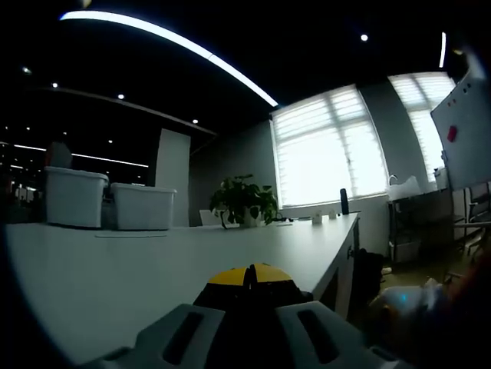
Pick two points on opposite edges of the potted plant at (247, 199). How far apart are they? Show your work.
Physical size ≈ 38.7 cm
Edges: (210, 199), (275, 199)
Size in the image = 275 − 210 = 65 px
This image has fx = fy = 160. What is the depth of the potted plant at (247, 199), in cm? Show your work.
Distance = focal length × physical size / size in the image = 160 × 38.7 / 65 = 95.3 cm
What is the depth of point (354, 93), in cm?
186.6
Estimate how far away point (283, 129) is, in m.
2.566
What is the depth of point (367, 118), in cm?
174.9
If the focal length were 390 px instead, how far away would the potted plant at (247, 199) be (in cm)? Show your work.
Distance = focal length × physical size / size in the image = 390 × 38.7 / 65 = 232.2 cm
